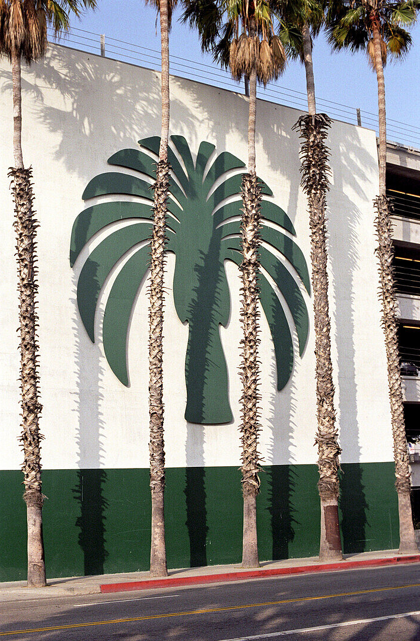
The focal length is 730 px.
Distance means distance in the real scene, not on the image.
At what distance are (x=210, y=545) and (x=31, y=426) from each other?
6997mm

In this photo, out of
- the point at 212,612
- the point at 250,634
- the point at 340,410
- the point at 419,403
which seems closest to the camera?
the point at 250,634

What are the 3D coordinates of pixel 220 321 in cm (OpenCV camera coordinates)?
(31, 3, 2170)

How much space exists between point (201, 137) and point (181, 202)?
2.45m

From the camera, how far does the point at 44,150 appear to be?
774 inches

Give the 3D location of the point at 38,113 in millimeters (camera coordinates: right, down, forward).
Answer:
(-4593, -5564, 19700)

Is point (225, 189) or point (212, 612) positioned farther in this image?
point (225, 189)

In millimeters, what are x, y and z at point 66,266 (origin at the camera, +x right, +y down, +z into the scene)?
(-3799, -1424, 19459)

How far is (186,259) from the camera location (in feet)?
70.3

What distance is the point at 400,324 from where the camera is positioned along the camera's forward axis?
29.3 meters

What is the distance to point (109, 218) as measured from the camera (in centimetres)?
2037

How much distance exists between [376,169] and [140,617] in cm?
2095

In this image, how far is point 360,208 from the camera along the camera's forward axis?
26299 mm

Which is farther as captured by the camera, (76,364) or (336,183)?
(336,183)

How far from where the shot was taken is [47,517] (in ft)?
58.9

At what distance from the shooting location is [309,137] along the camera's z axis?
22.6 meters

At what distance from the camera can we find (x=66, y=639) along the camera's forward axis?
8.28 meters

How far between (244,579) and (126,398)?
18.1 feet

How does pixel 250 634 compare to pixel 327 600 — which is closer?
pixel 250 634

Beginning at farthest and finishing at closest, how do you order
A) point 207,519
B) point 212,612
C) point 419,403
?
point 419,403
point 207,519
point 212,612

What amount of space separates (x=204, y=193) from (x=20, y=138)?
22.3 feet

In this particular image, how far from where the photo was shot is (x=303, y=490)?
22396 millimetres

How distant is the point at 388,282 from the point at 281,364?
16.2 ft
